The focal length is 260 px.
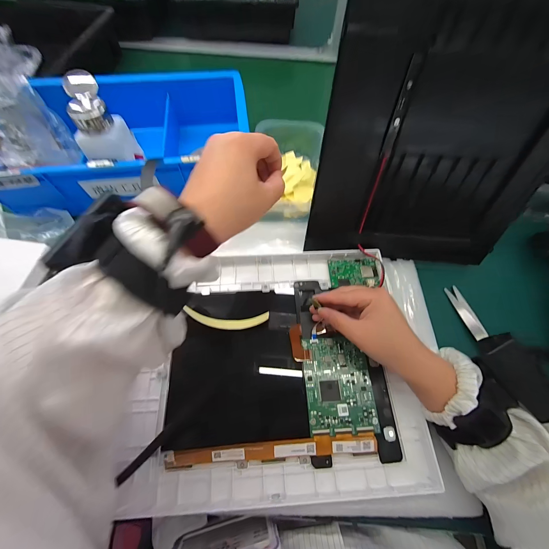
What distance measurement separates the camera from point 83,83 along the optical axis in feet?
0.966

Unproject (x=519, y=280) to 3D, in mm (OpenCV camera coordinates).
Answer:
(336, 8, 349)

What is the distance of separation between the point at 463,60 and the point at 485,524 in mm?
405

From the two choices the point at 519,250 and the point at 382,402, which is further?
the point at 519,250

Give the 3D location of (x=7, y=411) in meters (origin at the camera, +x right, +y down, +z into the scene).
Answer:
(-0.132, 0.068, 0.126)

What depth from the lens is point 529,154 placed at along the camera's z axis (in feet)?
0.837

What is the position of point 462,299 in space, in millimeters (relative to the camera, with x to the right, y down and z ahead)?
(249, 33, 338)

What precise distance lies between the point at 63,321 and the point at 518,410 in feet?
1.147

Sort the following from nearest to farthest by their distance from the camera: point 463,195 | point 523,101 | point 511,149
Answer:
point 523,101, point 511,149, point 463,195

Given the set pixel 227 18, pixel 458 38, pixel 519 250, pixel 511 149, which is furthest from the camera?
pixel 227 18

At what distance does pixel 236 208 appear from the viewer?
18.0 centimetres

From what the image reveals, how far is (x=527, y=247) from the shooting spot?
36.6 centimetres

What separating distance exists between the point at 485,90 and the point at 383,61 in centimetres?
9.6

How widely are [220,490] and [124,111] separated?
49.1 centimetres

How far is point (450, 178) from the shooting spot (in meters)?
0.278

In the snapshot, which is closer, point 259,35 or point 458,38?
point 458,38

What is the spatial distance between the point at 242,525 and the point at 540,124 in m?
0.480

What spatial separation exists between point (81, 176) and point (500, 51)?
45.3cm

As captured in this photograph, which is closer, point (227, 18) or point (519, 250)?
point (519, 250)

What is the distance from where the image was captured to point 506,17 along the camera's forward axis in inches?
7.52

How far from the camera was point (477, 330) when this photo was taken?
31.7 centimetres

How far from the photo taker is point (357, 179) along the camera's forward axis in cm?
27.4

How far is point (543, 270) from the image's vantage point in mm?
349
